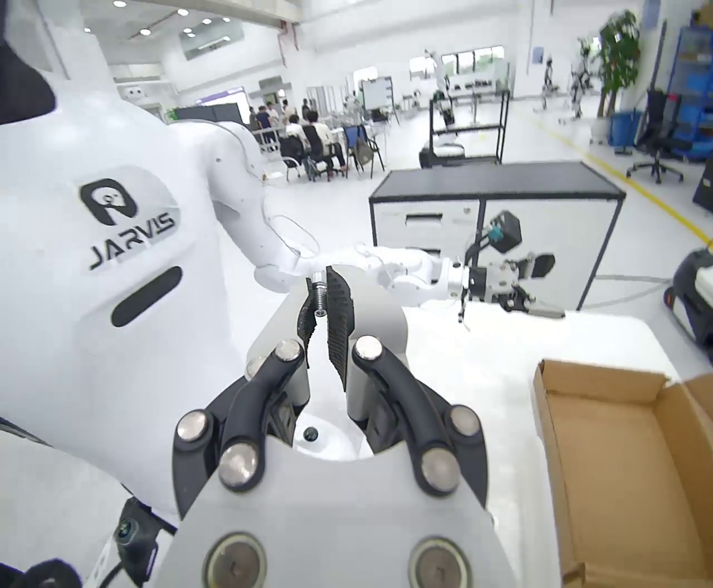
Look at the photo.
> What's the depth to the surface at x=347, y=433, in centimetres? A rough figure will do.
51 cm.
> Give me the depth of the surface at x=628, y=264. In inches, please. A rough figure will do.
69 in.
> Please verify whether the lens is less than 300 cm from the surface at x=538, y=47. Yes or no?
No.
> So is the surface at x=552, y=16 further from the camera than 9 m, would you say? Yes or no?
No.
